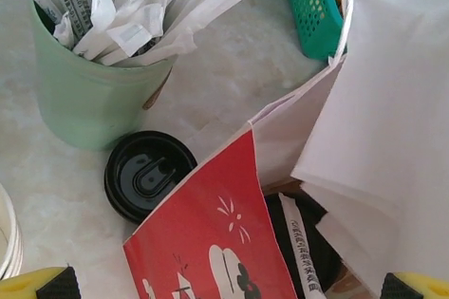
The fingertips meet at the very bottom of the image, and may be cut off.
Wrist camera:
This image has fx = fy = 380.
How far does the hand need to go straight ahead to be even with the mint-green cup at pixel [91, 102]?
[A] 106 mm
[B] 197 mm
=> B
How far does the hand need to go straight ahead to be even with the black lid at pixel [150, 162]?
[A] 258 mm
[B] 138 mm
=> A
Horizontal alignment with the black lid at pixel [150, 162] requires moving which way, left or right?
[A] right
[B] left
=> B
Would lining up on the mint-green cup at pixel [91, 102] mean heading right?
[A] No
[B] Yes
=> A
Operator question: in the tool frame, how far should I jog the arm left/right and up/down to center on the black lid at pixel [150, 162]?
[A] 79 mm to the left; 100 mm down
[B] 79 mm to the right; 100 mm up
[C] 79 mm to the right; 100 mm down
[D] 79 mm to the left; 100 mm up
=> A
